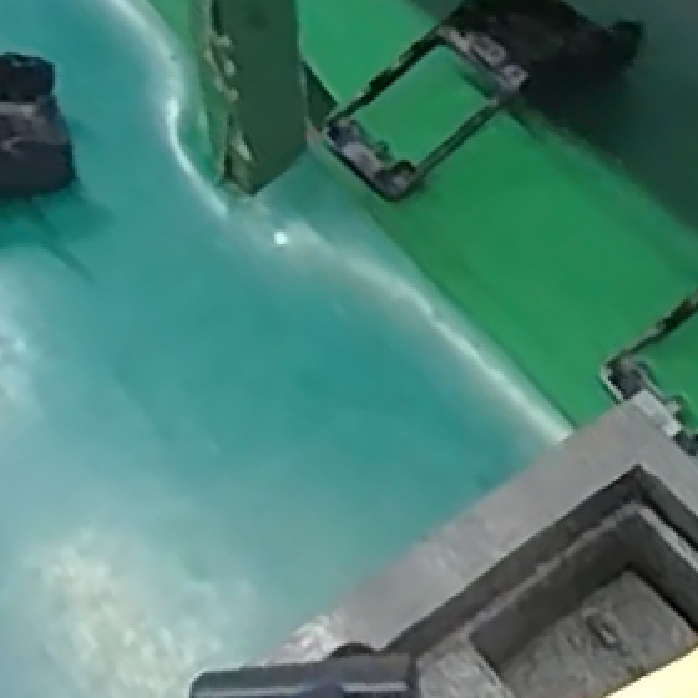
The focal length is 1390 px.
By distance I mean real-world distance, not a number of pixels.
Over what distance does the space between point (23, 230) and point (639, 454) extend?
0.381 m

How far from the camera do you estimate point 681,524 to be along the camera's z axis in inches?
19.97

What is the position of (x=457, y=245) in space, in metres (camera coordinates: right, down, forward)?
(0.058, -0.055, 0.737)

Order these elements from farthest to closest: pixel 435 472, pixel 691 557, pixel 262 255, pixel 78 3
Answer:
pixel 78 3 > pixel 262 255 > pixel 435 472 > pixel 691 557

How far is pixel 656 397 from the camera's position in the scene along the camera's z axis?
2.086ft

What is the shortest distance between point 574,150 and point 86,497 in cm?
33.0

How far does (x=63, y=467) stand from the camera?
0.656m

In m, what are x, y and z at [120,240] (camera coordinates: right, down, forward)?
(-0.121, -0.058, 0.733)

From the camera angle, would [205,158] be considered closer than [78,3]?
Yes

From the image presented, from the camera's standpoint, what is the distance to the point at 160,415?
26.32 inches

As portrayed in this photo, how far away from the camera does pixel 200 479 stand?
0.649 metres

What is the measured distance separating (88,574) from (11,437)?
8.2 centimetres

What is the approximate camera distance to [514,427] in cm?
63.6

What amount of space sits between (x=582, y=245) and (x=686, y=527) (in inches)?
10.64

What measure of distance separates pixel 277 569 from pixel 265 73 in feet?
0.784

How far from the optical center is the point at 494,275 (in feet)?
2.399

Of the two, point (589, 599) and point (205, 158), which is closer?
point (589, 599)

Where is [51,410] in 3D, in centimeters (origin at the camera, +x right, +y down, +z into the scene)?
(-14.3, 2.9, 67.1)

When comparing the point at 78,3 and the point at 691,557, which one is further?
the point at 78,3

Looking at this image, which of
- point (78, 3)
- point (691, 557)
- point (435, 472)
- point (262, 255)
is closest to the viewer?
point (691, 557)

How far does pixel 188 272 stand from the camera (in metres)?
0.712

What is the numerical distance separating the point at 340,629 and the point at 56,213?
34.9 cm

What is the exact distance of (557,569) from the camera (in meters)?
0.527
